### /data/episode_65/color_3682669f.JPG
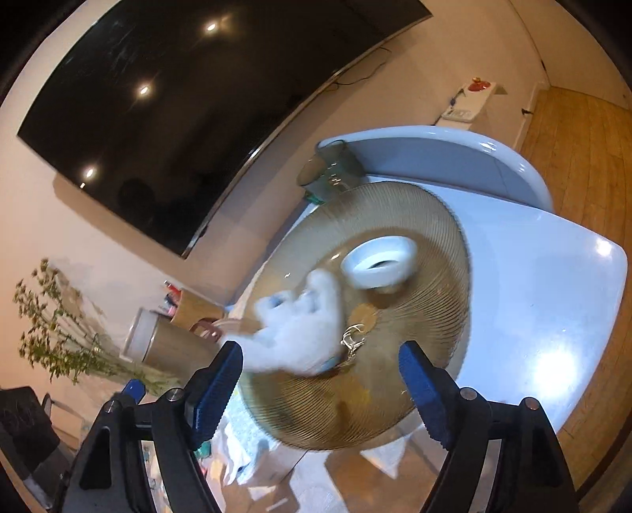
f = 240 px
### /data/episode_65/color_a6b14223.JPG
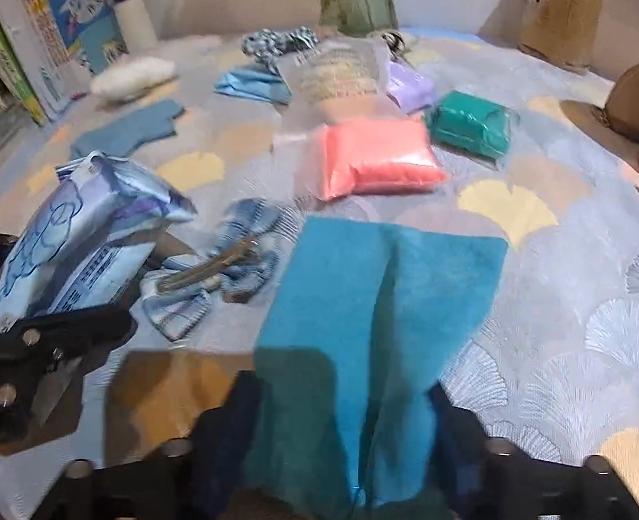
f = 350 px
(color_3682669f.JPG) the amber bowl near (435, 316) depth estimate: 21 cm
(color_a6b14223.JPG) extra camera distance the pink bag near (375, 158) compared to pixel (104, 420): 5 cm
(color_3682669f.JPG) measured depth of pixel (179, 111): 29 cm
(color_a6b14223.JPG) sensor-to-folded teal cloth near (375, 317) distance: 12 cm
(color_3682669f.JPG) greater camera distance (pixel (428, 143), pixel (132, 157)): pixel (132, 157)
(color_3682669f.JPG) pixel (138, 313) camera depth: 24 cm
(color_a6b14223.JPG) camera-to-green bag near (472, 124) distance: 18 cm
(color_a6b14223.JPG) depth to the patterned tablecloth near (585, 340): 12 cm
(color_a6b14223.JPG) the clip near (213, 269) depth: 15 cm
